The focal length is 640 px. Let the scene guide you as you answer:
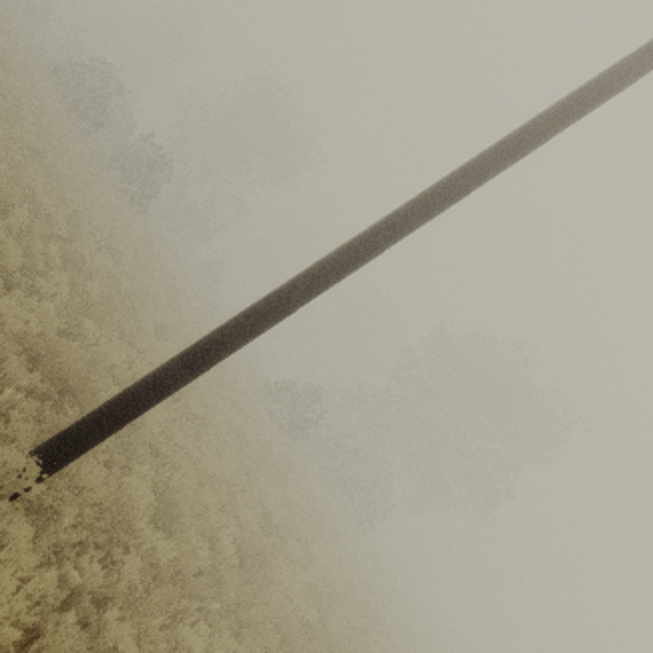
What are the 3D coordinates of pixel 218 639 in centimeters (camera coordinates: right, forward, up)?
(-135, 801, -363)

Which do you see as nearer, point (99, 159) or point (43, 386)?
point (43, 386)

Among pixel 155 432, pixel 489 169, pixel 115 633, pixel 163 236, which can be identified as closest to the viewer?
pixel 115 633

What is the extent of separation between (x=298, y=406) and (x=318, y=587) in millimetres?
14105

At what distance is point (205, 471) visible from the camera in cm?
1078

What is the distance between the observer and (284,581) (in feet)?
43.0

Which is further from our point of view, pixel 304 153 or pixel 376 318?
pixel 376 318

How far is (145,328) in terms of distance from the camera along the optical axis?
1510 centimetres

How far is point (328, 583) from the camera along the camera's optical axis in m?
16.2

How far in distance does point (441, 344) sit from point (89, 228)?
27.4 m

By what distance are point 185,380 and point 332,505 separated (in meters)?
24.7

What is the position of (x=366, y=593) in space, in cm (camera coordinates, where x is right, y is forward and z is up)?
(102, 2222, -829)

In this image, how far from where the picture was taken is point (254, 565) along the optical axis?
11.1m

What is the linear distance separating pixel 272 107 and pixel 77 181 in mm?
31958

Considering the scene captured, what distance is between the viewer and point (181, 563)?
7956 millimetres

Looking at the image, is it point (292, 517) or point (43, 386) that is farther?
point (292, 517)

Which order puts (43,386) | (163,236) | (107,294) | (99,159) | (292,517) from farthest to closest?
(163,236), (99,159), (292,517), (107,294), (43,386)
